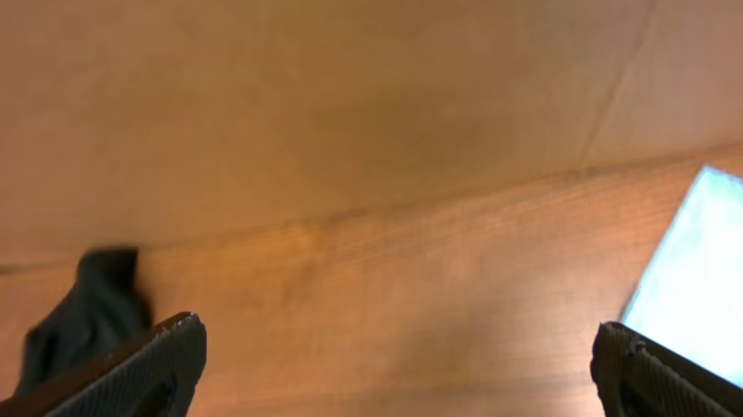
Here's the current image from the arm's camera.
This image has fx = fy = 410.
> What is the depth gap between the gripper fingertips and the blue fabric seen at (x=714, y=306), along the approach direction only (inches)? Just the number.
6.2
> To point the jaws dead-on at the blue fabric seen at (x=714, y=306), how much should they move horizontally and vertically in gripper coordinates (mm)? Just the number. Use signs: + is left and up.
-229, -132
